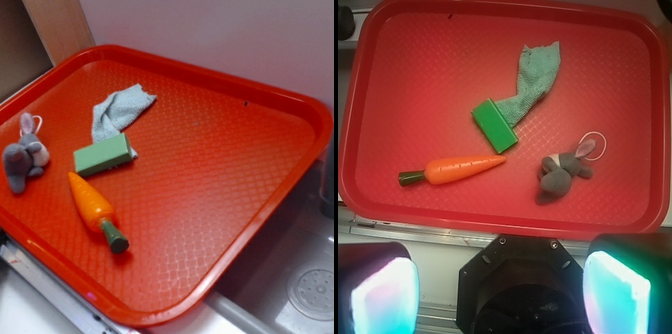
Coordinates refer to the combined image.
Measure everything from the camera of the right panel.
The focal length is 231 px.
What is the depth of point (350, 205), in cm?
27.3
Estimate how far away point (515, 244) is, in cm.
26.5
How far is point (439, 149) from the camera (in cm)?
28.9
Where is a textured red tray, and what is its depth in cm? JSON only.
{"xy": [616, 76], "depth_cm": 29.3}
